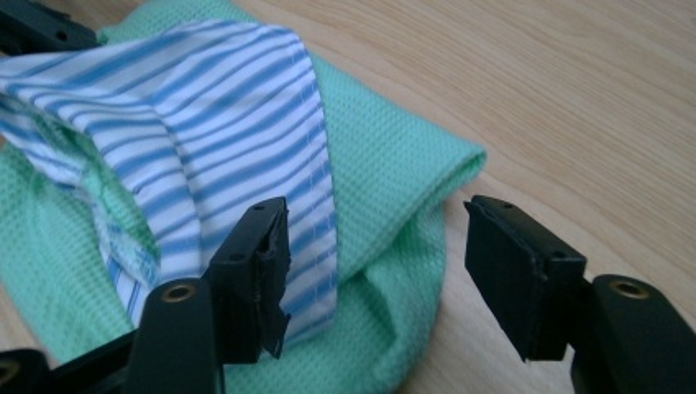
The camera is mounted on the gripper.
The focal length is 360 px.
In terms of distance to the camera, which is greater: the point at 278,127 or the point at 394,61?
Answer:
The point at 394,61.
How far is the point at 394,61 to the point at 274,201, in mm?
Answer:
Approximately 115 mm.
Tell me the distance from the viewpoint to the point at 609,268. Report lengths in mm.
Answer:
Approximately 128 mm.
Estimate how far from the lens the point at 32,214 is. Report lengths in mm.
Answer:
Approximately 110 mm.
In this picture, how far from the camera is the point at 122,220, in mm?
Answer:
Approximately 95 mm.
